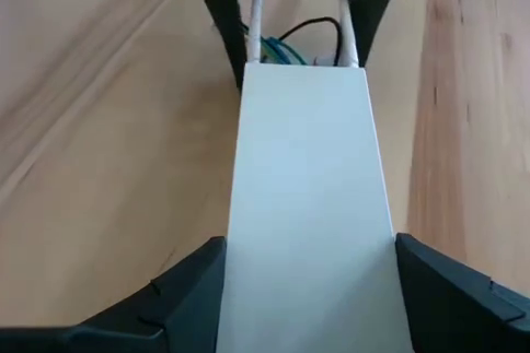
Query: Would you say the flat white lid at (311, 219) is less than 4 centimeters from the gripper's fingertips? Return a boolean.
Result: true
